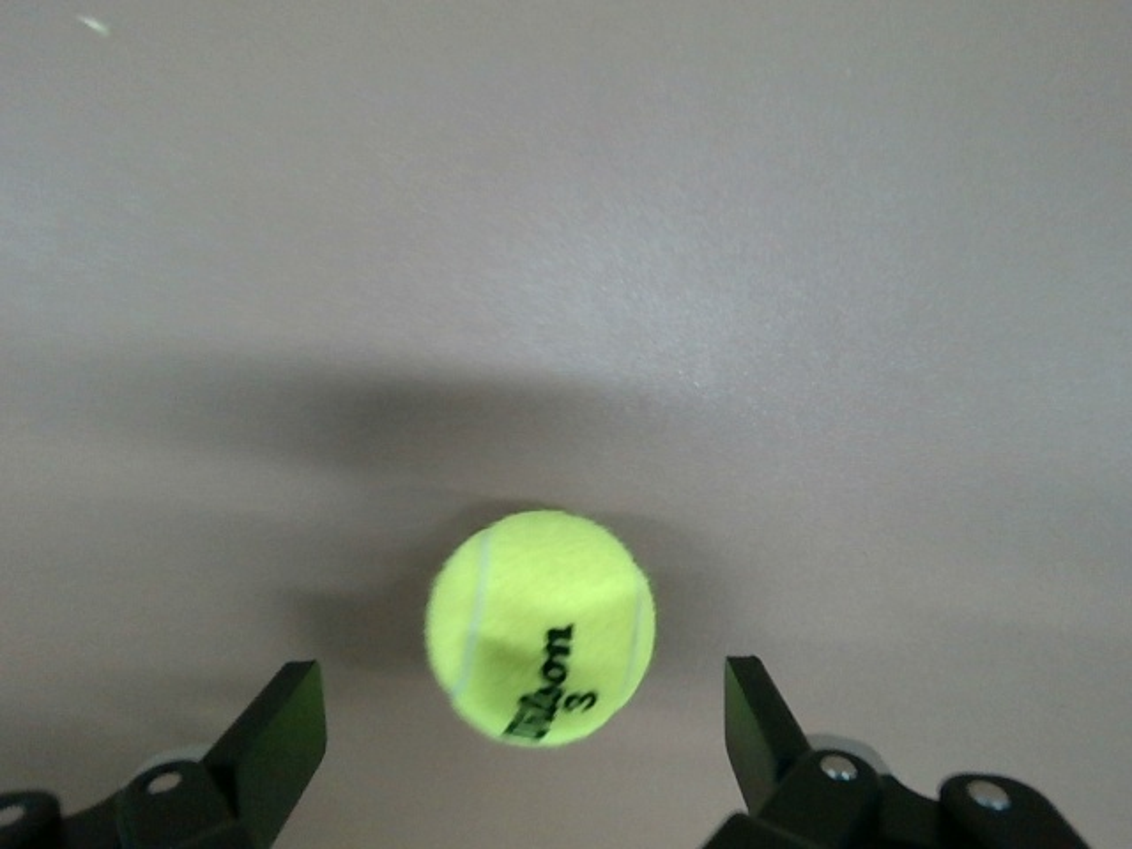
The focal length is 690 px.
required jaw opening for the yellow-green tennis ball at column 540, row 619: 7 cm
